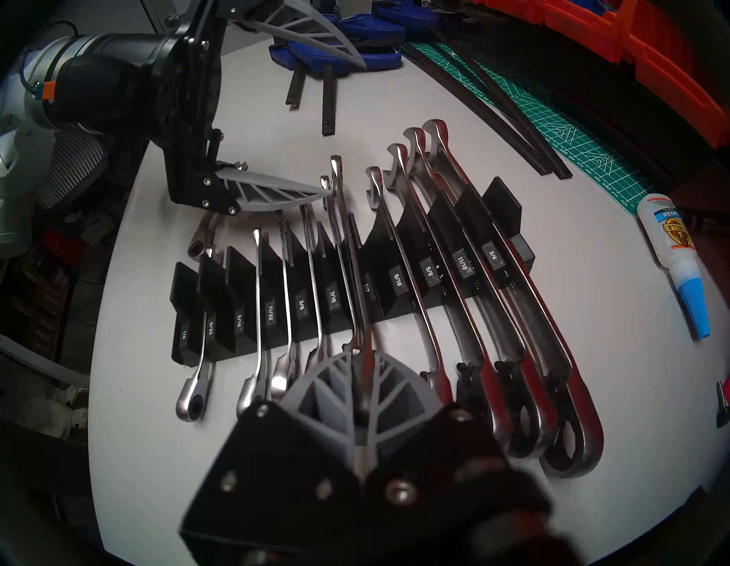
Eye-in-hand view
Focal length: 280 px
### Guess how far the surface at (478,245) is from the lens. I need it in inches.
6.1 in.

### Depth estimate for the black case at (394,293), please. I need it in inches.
5.8 in.

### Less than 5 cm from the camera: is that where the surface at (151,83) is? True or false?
False.

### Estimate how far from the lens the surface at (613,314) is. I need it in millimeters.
144 mm.

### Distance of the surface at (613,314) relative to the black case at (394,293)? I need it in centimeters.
13.4 cm.

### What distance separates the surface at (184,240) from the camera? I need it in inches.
9.1 in.

